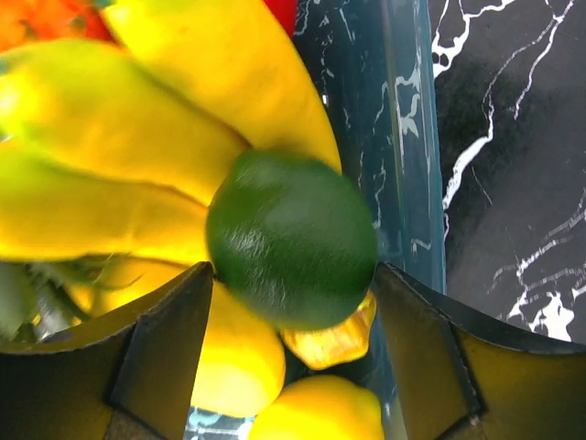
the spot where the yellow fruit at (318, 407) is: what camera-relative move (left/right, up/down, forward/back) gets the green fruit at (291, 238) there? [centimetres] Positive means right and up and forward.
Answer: 1.3, -9.5, 7.1
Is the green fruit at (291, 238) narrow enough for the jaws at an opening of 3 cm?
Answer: nope
